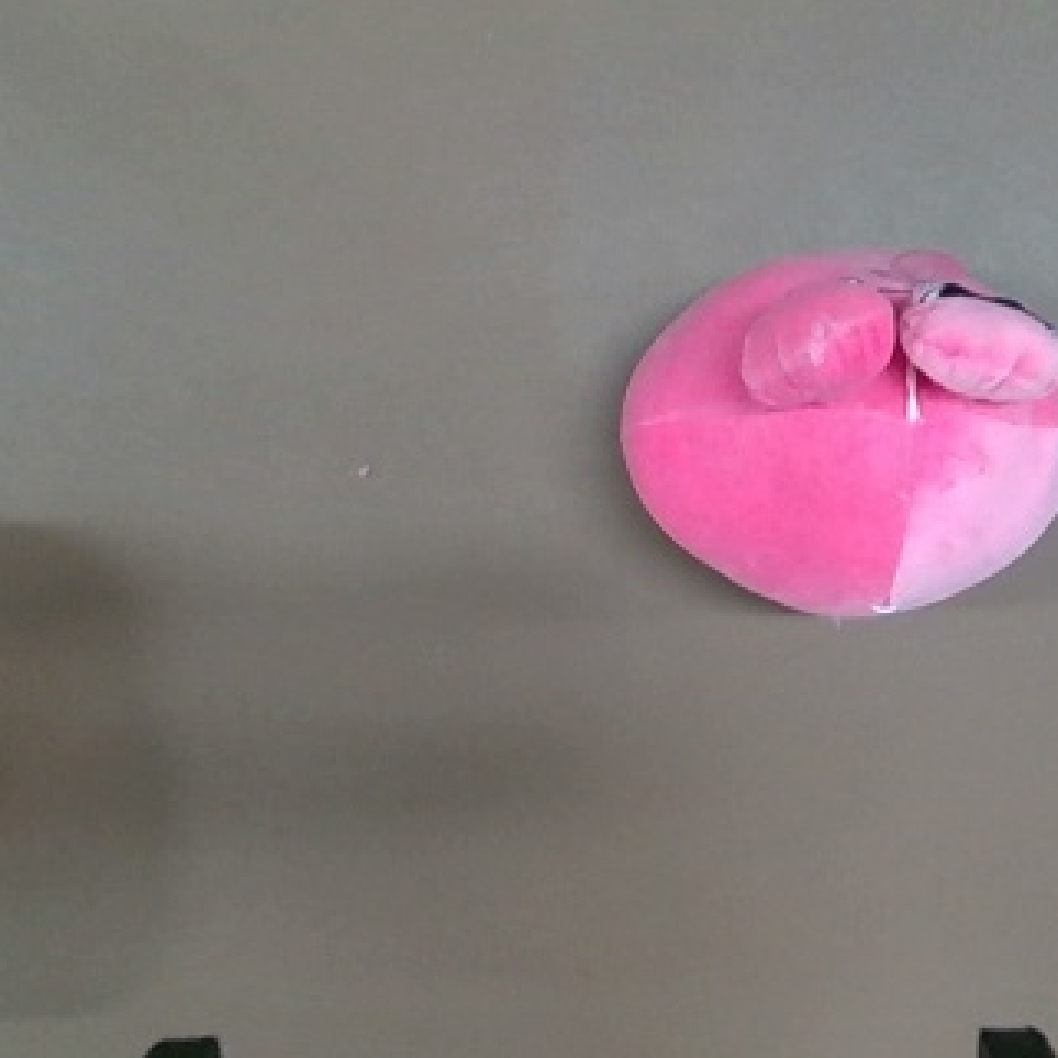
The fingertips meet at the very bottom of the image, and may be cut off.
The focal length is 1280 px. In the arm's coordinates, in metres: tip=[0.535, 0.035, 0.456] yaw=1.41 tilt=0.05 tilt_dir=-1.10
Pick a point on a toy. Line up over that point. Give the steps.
Toy: at (852, 420)
Spot straight below the gripper: (691, 579)
Error right in the image ~ 0.061 m
Error up in the image ~ 0.077 m
Image right, in the arm's axes = (cos(yaw), sin(yaw)) = (cos(1.41), sin(1.41)) = (0.160, 0.987)
Image up, in the arm's axes = (-sin(yaw), cos(yaw)) = (-0.987, 0.160)
Move = error right * image right + error up * image up = 0.061 * (0.160, 0.987) + 0.077 * (-0.987, 0.160) = (-0.066, 0.073) m
Target = tip + move = (0.535, 0.035) + (-0.066, 0.073) = (0.469, 0.108) m
Distance to move = sqrt((-0.066)**2 + 0.073**2) = 0.098 m
Already lined up (within 0.02 m)? 0.098 >= 0.02, so no
